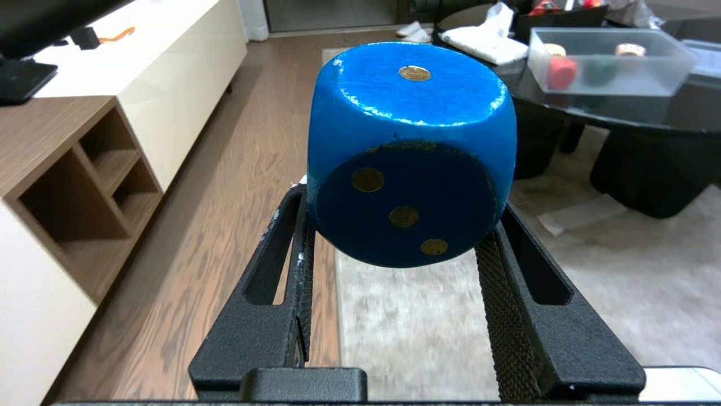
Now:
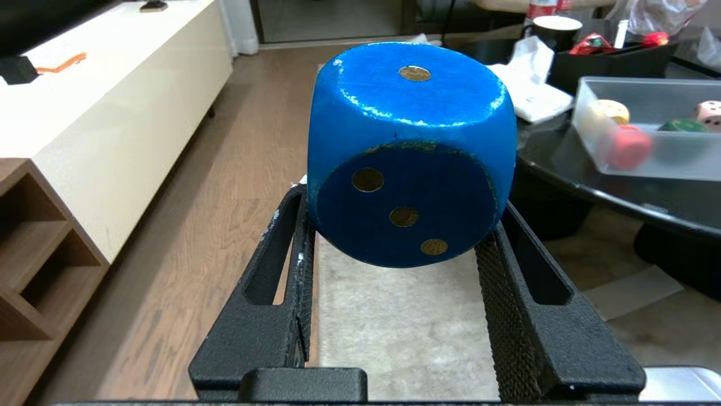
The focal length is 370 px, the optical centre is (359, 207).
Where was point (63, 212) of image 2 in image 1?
[135, 142]
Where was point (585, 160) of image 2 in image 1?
[534, 86]
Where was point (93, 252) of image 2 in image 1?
[153, 179]
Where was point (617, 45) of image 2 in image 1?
[567, 8]
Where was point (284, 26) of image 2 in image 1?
[289, 18]
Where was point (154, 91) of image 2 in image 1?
[191, 59]
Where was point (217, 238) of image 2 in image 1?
[245, 182]
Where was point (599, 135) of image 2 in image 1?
[542, 64]
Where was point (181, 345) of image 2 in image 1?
[223, 255]
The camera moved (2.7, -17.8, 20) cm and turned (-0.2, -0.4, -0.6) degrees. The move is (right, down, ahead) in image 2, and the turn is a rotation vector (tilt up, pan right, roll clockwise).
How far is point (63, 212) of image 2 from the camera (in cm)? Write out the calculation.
Same point in image 1: (135, 142)
Lens distortion: small
With the camera's turn undone = (135, 142) rotated by (0.2, 0.4, 0.6) degrees = (139, 139)
Disparity in x = 139 - 63 = 76 px
Pixels from centre = 139 - 359 = -220 px
Depth = (focal length × move right - pixels from centre × move ahead) / disparity = (370 × 2.7 - (-220) × 20) / 76 = (999 - (-4400)) / 76 = 5399 / 76 = 71.0 cm
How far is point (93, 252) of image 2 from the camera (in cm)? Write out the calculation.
Same point in image 1: (153, 179)
Lens distortion: small
With the camera's turn undone = (153, 179) rotated by (0.2, 0.4, 0.6) degrees = (157, 176)
Disparity in y = 176 - 252 = -76 px
Pixels from centre = 176 - 207 = -31 px
Depth = (focal length × move down - pixels from centre × move ahead) / disparity = (370 × (-17.8) - (-31) × 20) / (-76) = (-6586 - (-620)) / (-76) = -5966 / (-76) = 78.5 cm
